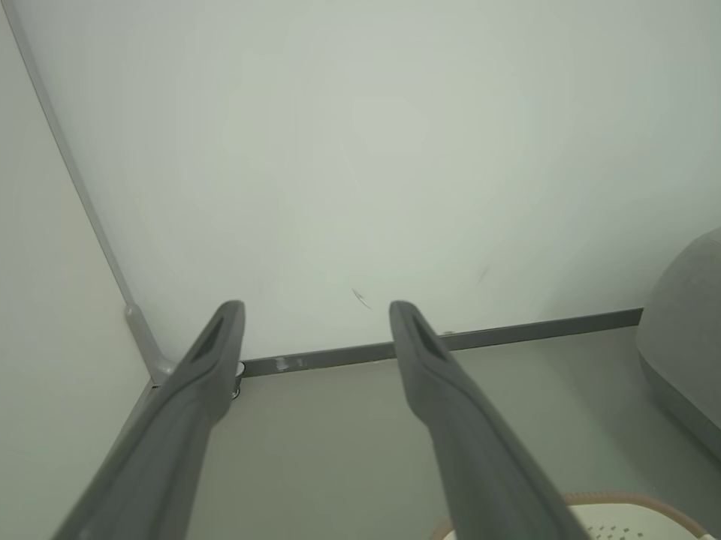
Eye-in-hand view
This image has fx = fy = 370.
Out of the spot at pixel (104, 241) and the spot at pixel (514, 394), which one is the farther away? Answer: The spot at pixel (514, 394) is the farther one.
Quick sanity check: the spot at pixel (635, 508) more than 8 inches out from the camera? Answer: Yes
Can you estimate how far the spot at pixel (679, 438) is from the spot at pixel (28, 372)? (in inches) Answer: Roughly 41.9 inches.
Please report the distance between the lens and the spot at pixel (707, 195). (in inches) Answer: Roughly 31.0 inches from the viewpoint.
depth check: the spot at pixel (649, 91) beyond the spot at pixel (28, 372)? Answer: Yes
